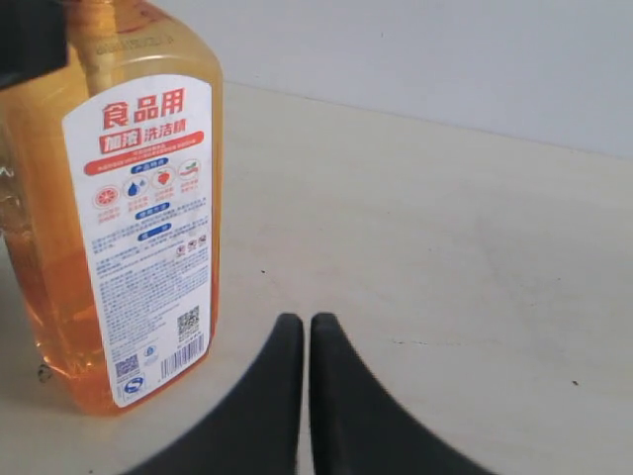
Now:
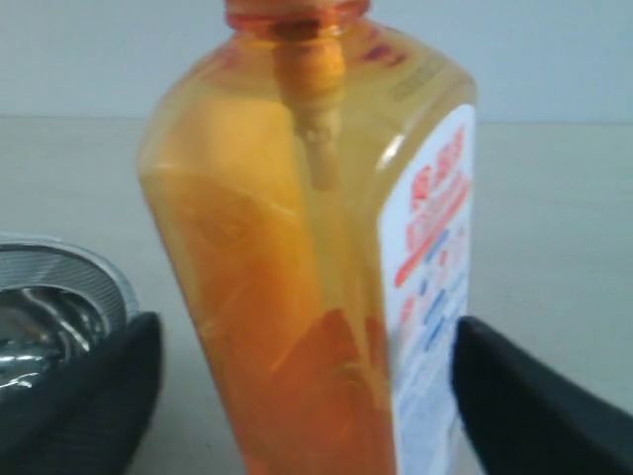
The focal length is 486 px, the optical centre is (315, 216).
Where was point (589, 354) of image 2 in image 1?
[357, 265]
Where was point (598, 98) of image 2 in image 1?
[428, 94]
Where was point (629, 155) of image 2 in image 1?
[439, 142]
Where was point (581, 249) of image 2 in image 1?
[378, 200]
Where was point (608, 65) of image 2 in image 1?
[437, 68]
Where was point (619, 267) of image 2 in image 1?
[399, 215]
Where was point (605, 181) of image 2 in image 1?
[415, 157]
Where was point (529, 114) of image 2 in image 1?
[377, 97]
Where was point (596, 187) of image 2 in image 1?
[407, 160]
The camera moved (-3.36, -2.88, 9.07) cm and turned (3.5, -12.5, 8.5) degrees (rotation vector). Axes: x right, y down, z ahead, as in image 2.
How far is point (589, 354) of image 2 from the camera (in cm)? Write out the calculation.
Same point in image 1: (357, 265)
Lens distortion: small
Corrected for the turn = (357, 265) rotated by (-3.5, 12.5, -8.5) degrees = (478, 283)
Parallax in x = 478 - 589 = -111 px
Pixels from centre = 478 - 315 = 163 px
Depth = (focal length * move right - pixels from centre * move ahead) / parallax = (486 * (-3.36) - 163 * 9.07) / (-111) = (-1632.96 - 1478.41) / (-111) = -3111.37 / (-111) = 28.0 cm
